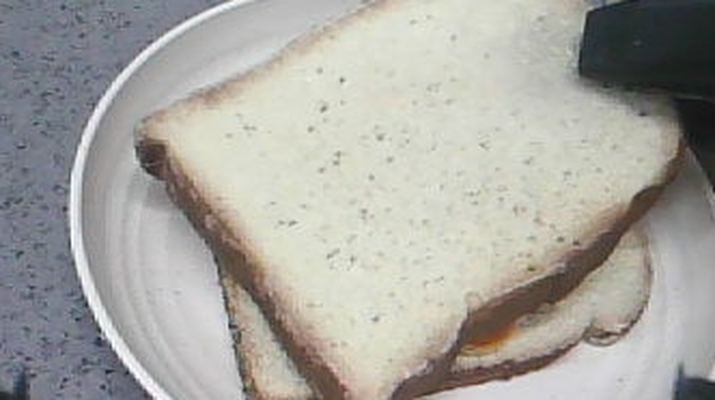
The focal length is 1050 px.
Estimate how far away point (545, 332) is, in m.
0.300
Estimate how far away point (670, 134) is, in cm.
30.2
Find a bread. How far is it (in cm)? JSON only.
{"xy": [410, 179], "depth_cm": 28.8}
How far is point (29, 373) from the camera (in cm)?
28.9
